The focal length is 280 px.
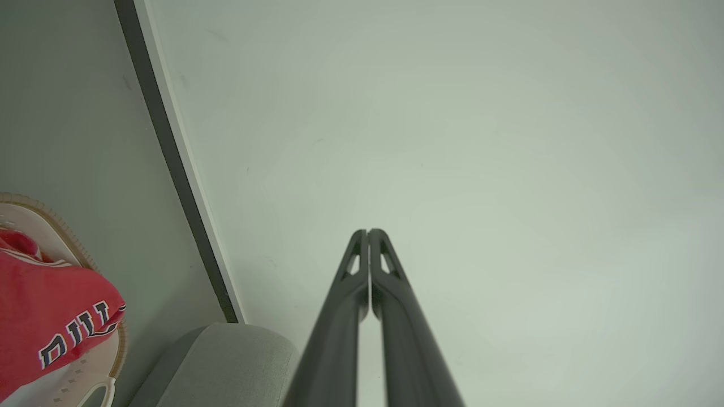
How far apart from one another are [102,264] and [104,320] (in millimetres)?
249

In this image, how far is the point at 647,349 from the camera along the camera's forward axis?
0.954m

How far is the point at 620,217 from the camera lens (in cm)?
68.2

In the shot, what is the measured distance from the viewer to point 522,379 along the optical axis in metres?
1.073

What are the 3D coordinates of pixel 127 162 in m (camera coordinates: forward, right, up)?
(0.554, -0.485, 0.110)

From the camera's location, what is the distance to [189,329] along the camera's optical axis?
29.93 inches

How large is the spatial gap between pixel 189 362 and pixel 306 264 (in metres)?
0.358

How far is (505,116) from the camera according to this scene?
57.9 centimetres

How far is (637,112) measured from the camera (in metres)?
0.556

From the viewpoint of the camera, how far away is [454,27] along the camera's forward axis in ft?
1.648

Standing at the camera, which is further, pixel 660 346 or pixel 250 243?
pixel 660 346

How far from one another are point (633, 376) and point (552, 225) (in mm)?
928

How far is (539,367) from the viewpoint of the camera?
3.367 feet

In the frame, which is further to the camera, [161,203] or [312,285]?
[312,285]

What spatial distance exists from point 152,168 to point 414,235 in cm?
65.6

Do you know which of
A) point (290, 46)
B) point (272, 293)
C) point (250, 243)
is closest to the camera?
point (290, 46)

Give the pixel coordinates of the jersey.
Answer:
(45, 316)

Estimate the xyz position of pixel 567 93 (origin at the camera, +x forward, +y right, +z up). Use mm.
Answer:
(548, 419, 250)
